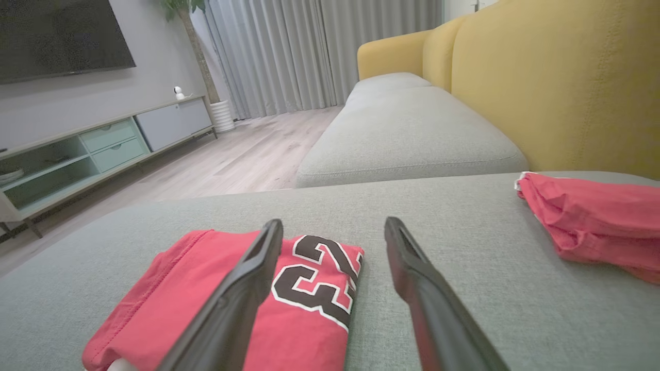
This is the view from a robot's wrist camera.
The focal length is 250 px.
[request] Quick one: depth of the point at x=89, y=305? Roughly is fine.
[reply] 28 cm
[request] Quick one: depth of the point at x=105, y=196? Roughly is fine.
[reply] 185 cm
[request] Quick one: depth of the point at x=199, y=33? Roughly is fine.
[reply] 326 cm
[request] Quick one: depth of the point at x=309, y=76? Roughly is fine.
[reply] 346 cm
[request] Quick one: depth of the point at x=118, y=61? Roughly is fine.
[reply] 211 cm
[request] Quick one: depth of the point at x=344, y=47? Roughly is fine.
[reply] 320 cm
